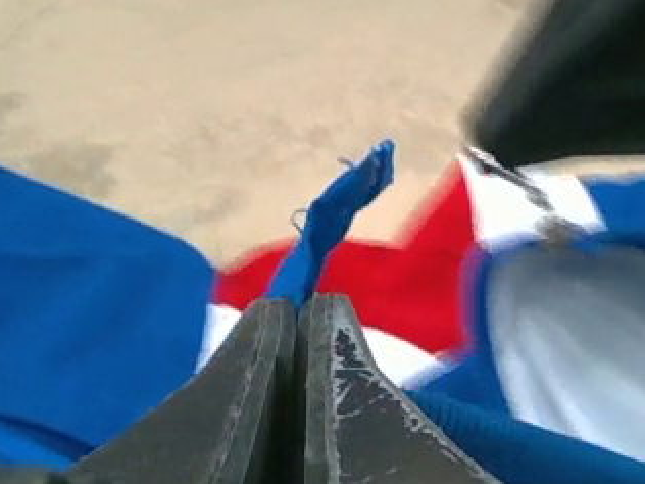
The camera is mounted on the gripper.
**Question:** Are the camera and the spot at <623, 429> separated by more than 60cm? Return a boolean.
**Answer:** False

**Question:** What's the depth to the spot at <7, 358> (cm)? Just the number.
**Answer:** 38.1

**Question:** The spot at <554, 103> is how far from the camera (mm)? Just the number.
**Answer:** 209

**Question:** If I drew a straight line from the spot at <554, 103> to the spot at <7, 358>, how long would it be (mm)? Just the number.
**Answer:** 269

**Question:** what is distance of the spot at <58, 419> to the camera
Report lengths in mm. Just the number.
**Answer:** 355

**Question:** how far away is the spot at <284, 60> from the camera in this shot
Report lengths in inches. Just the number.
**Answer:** 22.6

